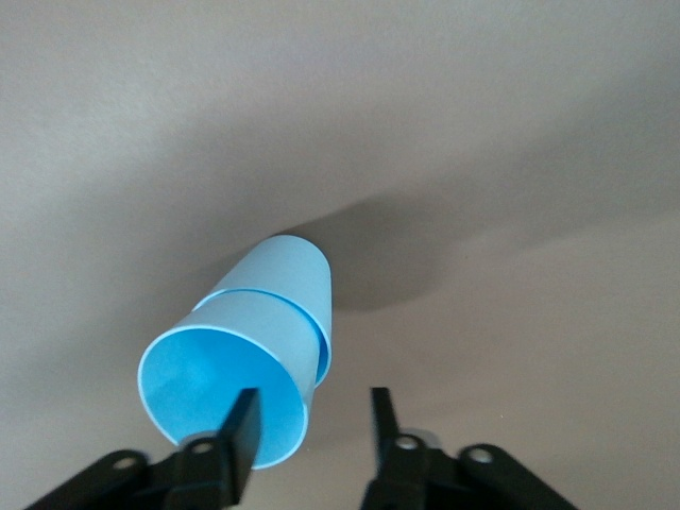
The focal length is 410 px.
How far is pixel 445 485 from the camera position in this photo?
0.104 metres

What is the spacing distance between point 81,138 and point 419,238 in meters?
0.221

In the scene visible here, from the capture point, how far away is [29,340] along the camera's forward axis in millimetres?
339

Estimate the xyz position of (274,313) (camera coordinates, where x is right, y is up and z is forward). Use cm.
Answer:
(-2.8, -2.4, 17.0)

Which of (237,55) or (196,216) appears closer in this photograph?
(237,55)

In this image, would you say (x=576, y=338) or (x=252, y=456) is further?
(x=576, y=338)

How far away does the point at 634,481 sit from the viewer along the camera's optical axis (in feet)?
1.157

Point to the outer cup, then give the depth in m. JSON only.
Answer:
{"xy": [289, 271], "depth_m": 0.211}

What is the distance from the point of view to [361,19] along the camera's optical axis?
0.211 metres

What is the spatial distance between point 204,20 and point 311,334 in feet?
0.575

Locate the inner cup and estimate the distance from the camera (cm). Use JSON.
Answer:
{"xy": [202, 377], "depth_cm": 19.1}

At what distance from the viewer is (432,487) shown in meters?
0.104

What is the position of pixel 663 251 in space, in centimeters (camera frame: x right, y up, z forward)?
(20.0, 0.3, 25.3)

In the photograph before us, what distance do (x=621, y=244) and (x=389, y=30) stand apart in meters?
0.190

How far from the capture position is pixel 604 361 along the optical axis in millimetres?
297

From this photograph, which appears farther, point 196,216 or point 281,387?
point 196,216

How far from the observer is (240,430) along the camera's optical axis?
0.129m

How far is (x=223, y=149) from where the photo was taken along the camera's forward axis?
250 mm

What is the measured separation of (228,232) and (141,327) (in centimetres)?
11.8
